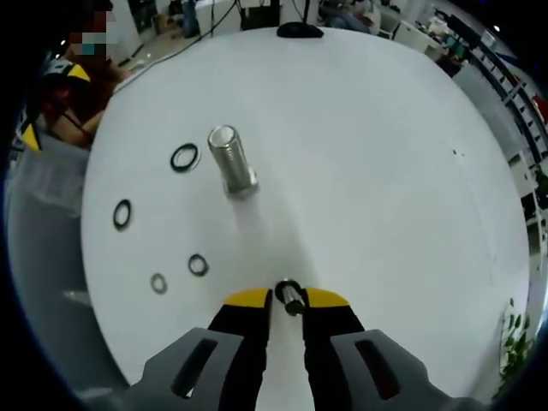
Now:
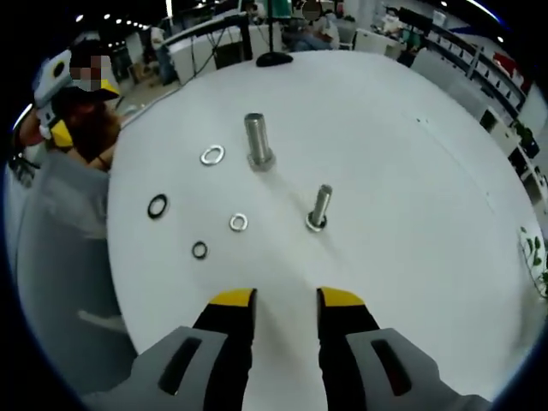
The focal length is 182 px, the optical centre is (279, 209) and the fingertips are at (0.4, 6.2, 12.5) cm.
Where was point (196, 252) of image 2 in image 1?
[155, 283]
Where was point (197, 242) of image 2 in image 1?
[156, 273]
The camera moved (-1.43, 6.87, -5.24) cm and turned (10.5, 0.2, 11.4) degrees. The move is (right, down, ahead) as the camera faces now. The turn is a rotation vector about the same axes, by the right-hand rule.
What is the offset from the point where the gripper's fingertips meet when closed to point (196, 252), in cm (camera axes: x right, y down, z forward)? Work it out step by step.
Same point in image 1: (155, 283)
Lens distortion: too large to triangulate
Depth by eye: about 16.5 cm
Right of the camera: about -8.3 cm
Down from the camera: about 4.2 cm
From the fingertips = (right, down, depth) - fingertips = (-8.3, 4.2, 16.5) - (0.4, 6.2, 12.5) = (-8.7, -2.0, 4.0) cm
Is that point where the fingertips would close? no
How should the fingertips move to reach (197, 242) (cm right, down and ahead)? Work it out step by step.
Same point in image 1: (156, 273)
Lens distortion: too large to triangulate
Depth by eye: about 17.0 cm
Right of the camera: about -8.4 cm
Down from the camera: about 3.4 cm
From the fingertips = (right, down, depth) - fingertips = (-8.4, 3.4, 17.0) - (0.4, 6.2, 12.5) = (-8.8, -2.8, 4.5) cm
Is that point where the fingertips would close? no
